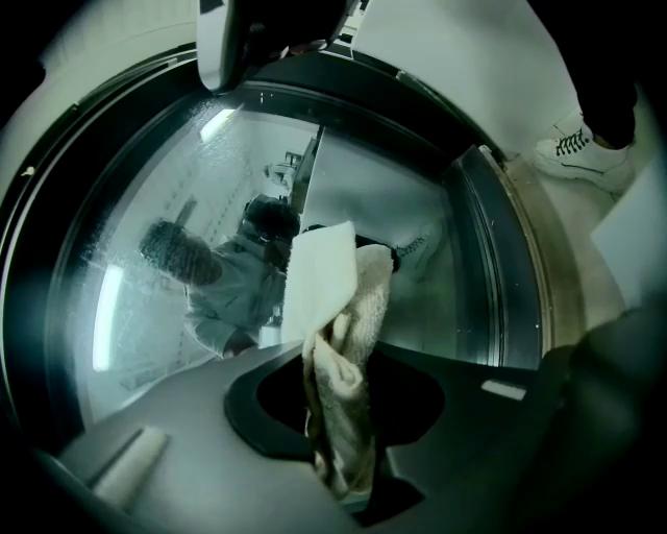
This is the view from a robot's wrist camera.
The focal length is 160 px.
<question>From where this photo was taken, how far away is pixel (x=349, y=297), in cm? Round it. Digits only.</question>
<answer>8</answer>
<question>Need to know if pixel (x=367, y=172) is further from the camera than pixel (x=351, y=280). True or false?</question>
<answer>true</answer>
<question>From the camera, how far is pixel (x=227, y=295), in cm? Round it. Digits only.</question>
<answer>56</answer>
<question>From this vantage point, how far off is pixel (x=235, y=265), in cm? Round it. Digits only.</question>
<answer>59</answer>
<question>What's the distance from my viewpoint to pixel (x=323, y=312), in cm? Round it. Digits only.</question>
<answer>8</answer>
